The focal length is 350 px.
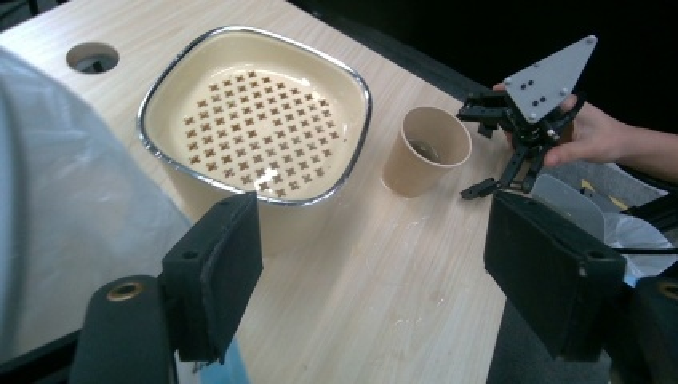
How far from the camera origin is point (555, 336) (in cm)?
7.3

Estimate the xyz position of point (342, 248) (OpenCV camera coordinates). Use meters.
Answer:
(0.004, 0.055, 0.341)

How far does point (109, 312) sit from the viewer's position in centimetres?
6.0

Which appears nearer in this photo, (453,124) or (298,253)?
(298,253)

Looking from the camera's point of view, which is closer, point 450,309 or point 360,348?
point 360,348

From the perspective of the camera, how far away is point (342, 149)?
26.4 cm

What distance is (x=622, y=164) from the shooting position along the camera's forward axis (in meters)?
0.377

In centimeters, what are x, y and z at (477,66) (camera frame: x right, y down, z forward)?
(49.8, -45.5, 124.7)

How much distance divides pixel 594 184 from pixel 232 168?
1.664 meters

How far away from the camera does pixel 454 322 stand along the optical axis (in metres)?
0.331

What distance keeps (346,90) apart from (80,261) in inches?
9.94

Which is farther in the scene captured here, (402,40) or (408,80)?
(402,40)

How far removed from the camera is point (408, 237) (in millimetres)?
363

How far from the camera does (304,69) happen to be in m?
0.285

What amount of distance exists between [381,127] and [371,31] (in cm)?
106.3

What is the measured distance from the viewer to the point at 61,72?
1.179 feet

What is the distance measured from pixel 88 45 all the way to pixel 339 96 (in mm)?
311
